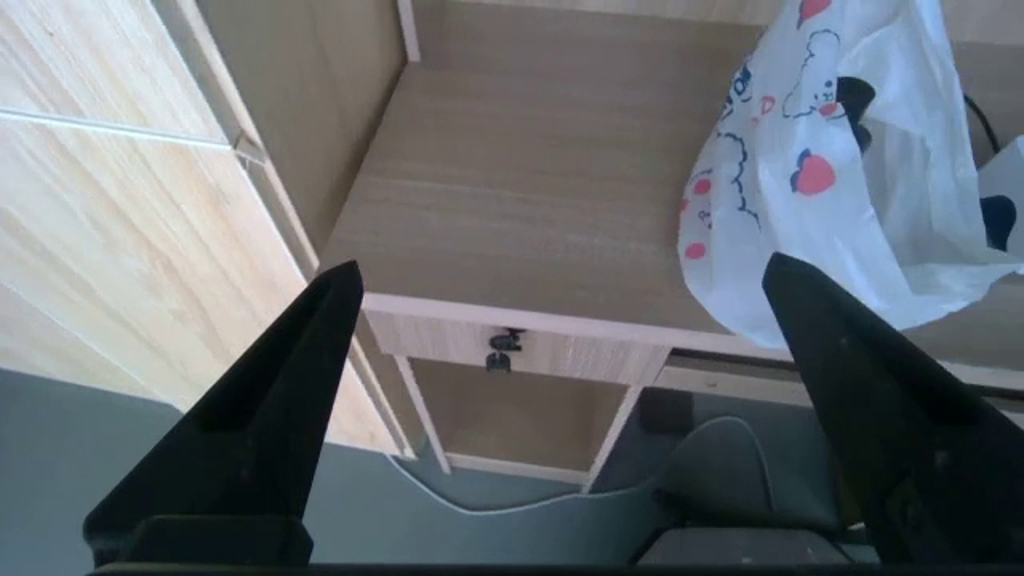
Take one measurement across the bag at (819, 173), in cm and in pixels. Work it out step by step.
Actual size ≈ 25.2 cm
Edges: (680, 221), (966, 124)
Size in the image = √((966 − 680)² + (221 − 124)²) = 302 px
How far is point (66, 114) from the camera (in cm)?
39.4
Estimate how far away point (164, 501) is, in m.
0.071
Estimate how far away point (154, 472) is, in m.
0.074
